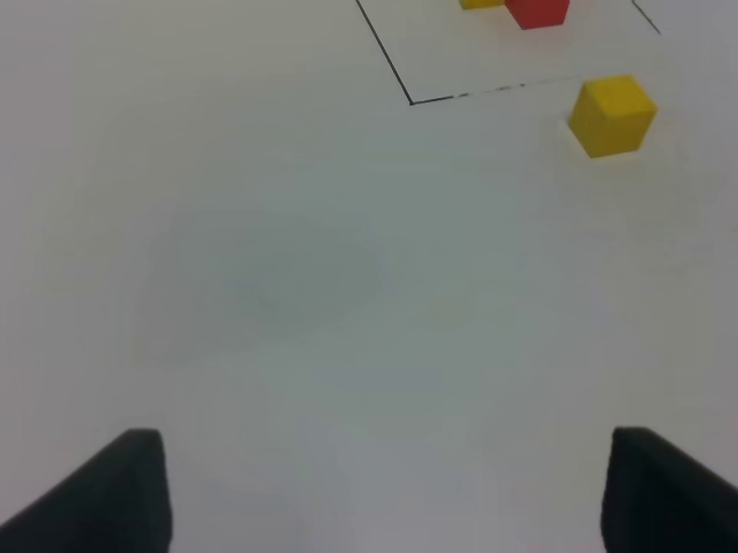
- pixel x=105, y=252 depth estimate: 0.451 m.
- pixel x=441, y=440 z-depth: 0.379 m.
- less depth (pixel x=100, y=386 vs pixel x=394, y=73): Pixel x=100, y=386.
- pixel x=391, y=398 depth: 0.394 m.
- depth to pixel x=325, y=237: 0.464 m.
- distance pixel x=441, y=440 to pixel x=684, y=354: 0.158 m.
